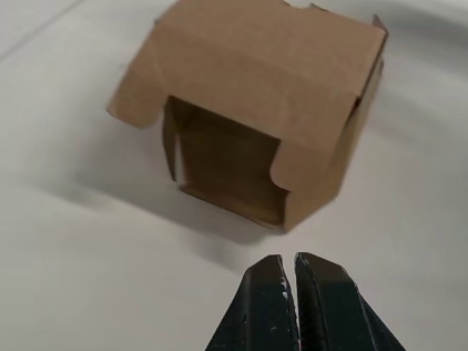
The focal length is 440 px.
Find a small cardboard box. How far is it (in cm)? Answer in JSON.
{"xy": [261, 83], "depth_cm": 17.9}
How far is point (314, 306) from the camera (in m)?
0.073
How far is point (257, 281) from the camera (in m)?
0.077
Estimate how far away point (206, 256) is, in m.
0.195
